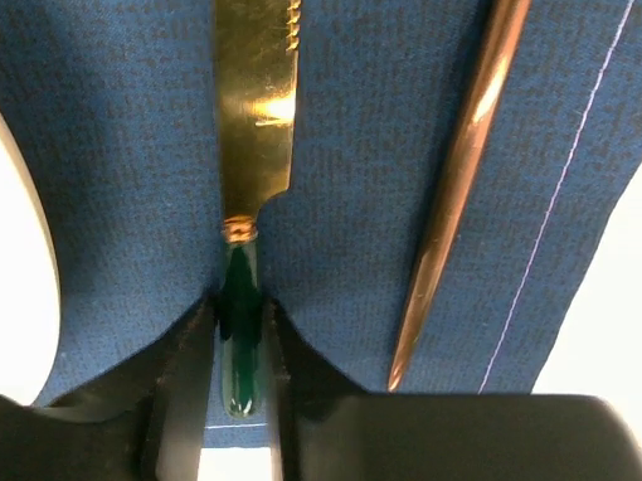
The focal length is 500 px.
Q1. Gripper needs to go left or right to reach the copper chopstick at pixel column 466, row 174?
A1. right

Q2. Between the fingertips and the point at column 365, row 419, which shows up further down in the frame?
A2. the point at column 365, row 419

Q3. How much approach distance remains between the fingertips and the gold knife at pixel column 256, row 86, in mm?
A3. about 8 millimetres

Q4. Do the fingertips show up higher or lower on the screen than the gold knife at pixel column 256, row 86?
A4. lower

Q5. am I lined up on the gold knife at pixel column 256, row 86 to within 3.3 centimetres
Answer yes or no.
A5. no

